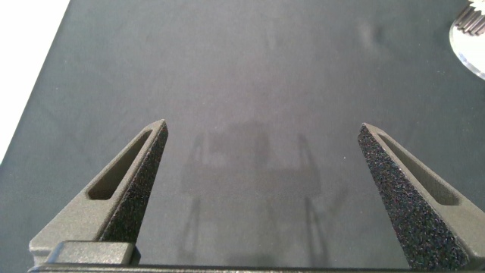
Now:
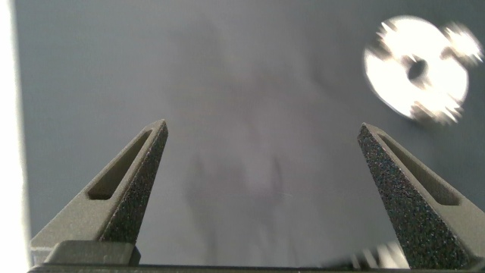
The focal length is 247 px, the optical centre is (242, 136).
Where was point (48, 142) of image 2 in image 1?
[88, 63]
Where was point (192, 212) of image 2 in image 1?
[219, 158]
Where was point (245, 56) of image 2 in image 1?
[305, 17]
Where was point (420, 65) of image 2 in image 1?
out of view
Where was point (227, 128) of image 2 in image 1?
[278, 76]
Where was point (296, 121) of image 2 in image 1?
[362, 80]
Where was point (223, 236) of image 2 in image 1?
[254, 197]
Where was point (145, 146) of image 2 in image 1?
on the gripper
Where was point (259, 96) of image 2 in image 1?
[318, 52]
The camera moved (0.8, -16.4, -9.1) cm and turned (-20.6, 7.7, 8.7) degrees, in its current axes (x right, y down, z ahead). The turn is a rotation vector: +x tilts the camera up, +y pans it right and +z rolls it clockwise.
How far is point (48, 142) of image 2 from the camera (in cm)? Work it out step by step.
In image 1: (88, 63)
Lens distortion: small
Without the rotation = (88, 63) rotated by (20.6, -7.7, -8.7) degrees = (-21, -29)
Disparity in y = -29 - 142 = -171 px
Pixels from centre = -29 - 136 = -165 px
Depth = (focal length * move down - pixels from centre * move ahead) / disparity = (247 * (-16.4) - (-165) * (-9.1)) / (-171) = (-4050.8 - 1501.5) / (-171) = -5552.3 / (-171) = 32.5 cm
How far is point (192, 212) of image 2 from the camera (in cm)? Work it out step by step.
In image 1: (219, 158)
Lens distortion: small
Without the rotation = (219, 158) rotated by (20.6, -7.7, -8.7) degrees = (180, 73)
Disparity in y = 73 - 212 = -139 px
Pixels from centre = 73 - 136 = -63 px
Depth = (focal length * move down - pixels from centre * move ahead) / disparity = (247 * (-16.4) - (-63) * (-9.1)) / (-139) = (-4050.8 - 573.3) / (-139) = -4624.1 / (-139) = 33.3 cm
